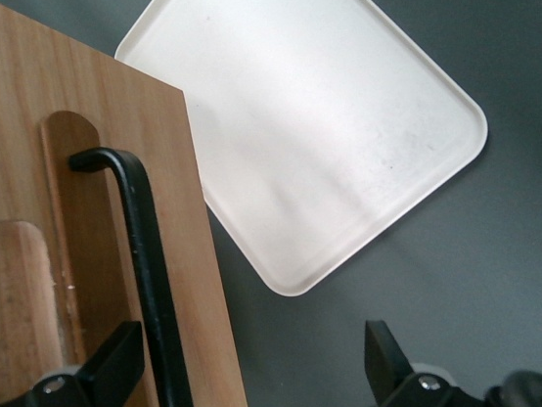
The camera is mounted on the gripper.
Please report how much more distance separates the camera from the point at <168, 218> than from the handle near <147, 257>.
7.3 centimeters.

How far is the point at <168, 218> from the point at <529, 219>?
30.1 centimeters.

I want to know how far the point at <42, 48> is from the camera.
16.3 centimeters.

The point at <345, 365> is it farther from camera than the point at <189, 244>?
Yes.

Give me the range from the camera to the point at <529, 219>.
32.2 centimeters.

